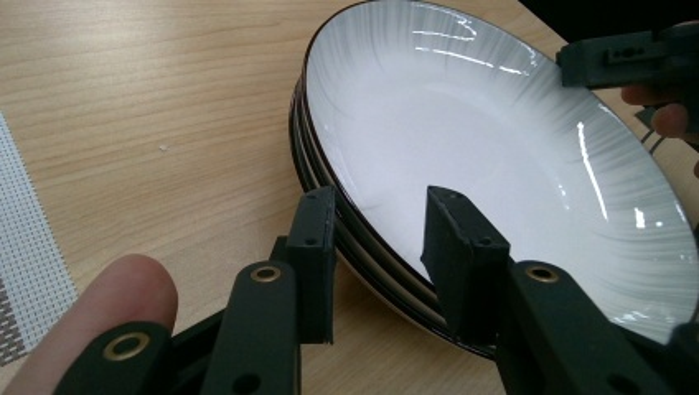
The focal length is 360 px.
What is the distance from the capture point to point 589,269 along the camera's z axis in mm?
171

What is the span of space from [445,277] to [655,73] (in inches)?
7.54

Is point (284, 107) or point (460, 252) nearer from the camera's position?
point (460, 252)

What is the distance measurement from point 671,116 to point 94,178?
290 mm

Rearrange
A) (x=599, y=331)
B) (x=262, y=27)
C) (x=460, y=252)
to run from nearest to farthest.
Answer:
(x=599, y=331)
(x=460, y=252)
(x=262, y=27)

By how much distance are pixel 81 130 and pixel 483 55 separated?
0.664 feet

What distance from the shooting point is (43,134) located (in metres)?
0.13

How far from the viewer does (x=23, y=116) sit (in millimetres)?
133

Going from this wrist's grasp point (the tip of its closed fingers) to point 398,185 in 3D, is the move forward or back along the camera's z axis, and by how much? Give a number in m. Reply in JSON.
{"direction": "forward", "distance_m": 0.041}

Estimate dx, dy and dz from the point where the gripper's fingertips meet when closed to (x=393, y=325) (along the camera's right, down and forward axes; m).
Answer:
(0.007, 0.042, 0.026)

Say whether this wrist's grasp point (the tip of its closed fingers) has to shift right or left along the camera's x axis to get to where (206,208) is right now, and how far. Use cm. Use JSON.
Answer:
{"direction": "left", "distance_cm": 6.5}

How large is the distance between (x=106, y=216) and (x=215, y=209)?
36 mm

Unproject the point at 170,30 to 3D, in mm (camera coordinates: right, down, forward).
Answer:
(-94, -88, 186)

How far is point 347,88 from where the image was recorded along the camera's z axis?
6.37 inches

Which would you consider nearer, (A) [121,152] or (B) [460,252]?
(B) [460,252]

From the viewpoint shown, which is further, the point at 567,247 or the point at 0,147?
the point at 567,247

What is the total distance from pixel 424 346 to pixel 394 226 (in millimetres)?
48

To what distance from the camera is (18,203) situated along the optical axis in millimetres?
115

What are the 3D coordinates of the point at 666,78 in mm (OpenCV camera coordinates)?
(167, -63, 187)

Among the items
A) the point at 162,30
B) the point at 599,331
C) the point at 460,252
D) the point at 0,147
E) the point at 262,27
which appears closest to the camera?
the point at 599,331

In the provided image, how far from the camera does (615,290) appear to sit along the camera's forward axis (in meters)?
0.16

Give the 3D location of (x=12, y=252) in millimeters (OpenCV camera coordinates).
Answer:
(-102, 17, 107)

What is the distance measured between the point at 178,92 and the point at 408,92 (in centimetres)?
11.2

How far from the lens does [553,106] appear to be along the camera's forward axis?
0.679 feet

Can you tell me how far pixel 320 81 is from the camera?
0.14 metres

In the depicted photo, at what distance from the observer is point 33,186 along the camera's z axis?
12.0cm

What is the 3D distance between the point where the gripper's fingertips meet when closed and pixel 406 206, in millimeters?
38
